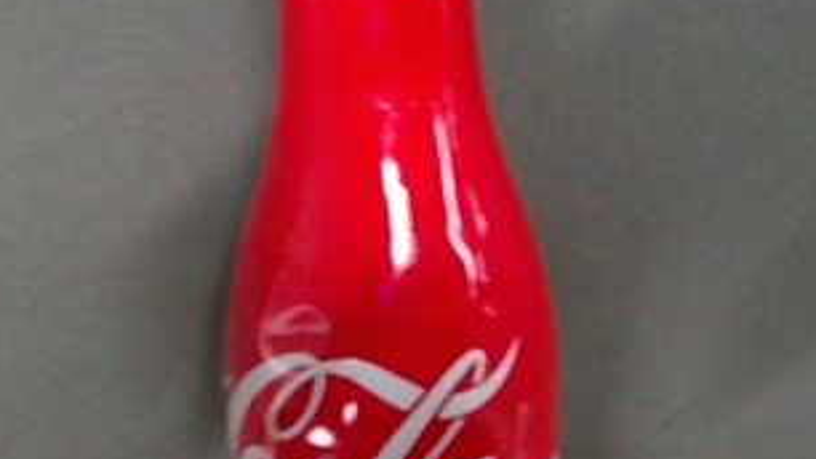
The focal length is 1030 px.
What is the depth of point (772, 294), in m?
0.18
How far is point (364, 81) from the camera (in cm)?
12.9
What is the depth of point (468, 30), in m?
0.14
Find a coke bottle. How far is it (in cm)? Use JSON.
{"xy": [390, 313], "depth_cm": 13.0}
